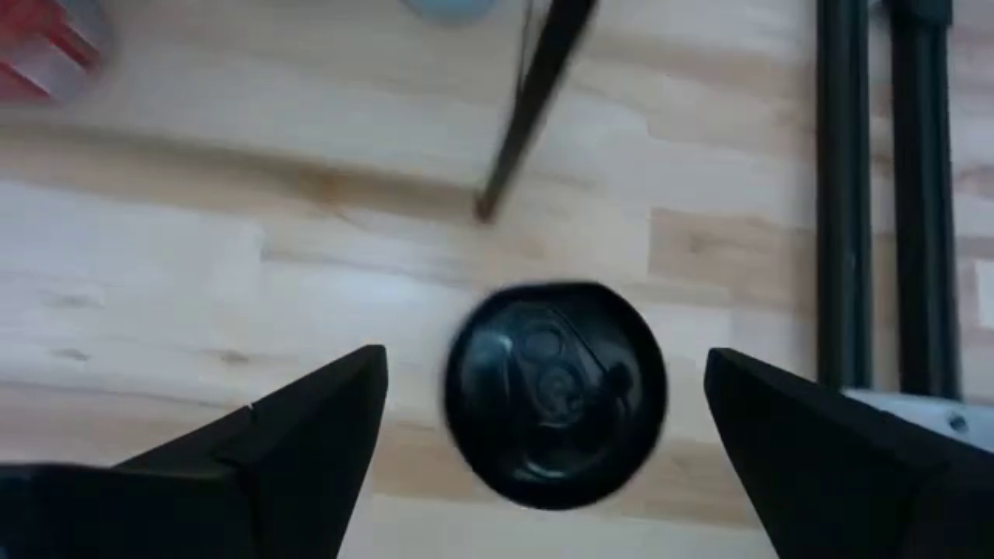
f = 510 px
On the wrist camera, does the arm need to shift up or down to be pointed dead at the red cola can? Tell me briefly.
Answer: Up.
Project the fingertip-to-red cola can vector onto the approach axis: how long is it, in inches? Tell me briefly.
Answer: Around 5 in to go.
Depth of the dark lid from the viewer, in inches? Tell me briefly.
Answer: Around 5 in.
